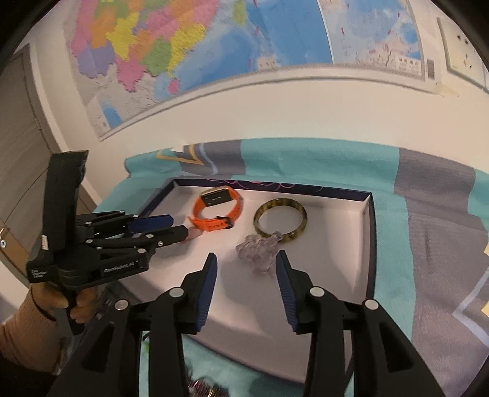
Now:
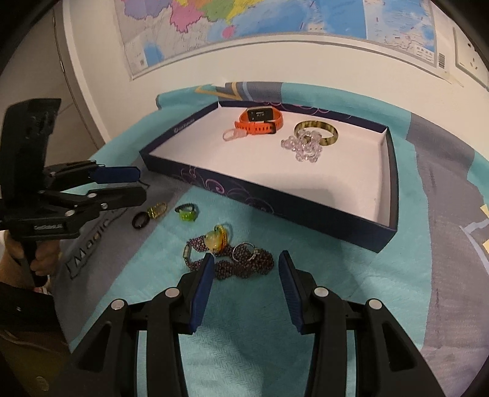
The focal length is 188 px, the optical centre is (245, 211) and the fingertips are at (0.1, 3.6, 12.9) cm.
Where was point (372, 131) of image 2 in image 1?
[350, 200]
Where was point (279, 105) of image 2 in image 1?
[235, 183]
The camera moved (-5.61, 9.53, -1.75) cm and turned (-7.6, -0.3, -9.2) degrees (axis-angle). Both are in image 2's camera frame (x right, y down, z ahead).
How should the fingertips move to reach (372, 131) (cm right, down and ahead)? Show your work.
Match in image 1: (350, 200)
Lens distortion: too large to triangulate
Estimated depth ≈ 20.0 cm
Right of the camera ≈ 17.6 cm
Down from the camera ≈ -11.2 cm
From the fingertips = (right, down, depth) - fingertips = (17.6, -11.2, 20.0) - (0.1, 3.6, 12.9) = (17.5, -14.8, 7.1) cm
If I closed now, would that point be between the fingertips? no
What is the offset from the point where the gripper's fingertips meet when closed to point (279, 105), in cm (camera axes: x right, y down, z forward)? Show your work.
Match in image 1: (235, 183)
Lens distortion: too large to triangulate
Estimated depth ≈ 25.7 cm
Right of the camera ≈ 5.3 cm
Down from the camera ≈ -16.6 cm
From the fingertips = (right, down, depth) - fingertips = (5.3, -16.6, 25.7) - (0.1, 3.6, 12.9) = (5.2, -20.2, 12.8) cm
If I closed now, would that point be between the fingertips? no
